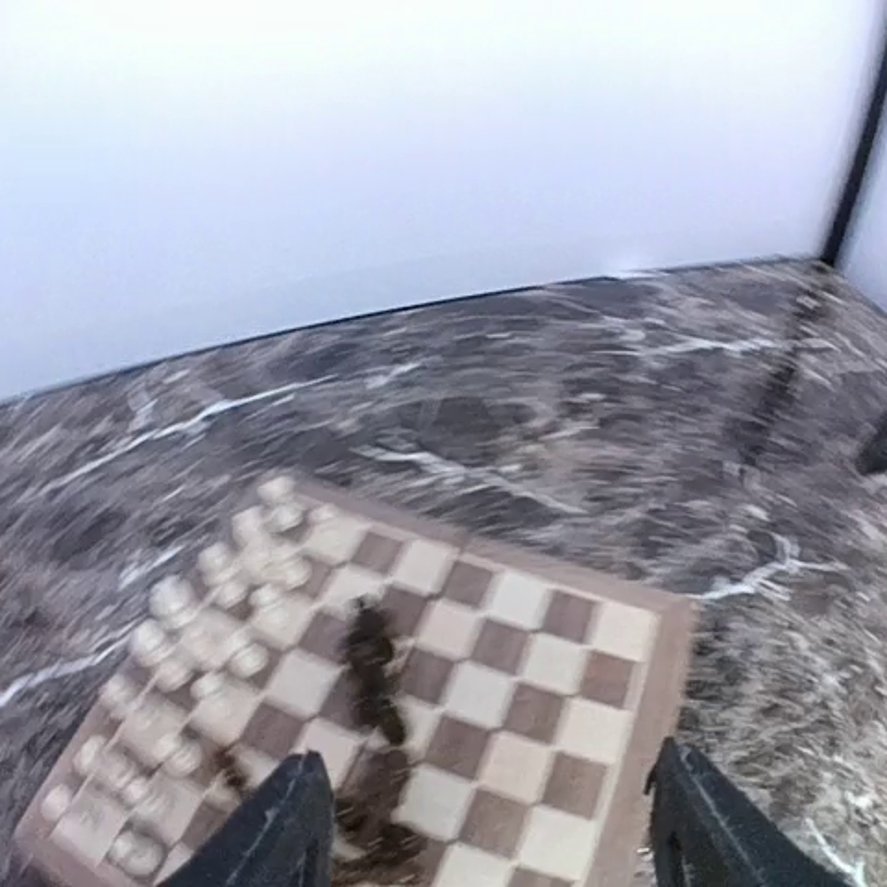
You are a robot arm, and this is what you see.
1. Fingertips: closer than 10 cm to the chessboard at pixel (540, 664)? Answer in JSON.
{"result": false}
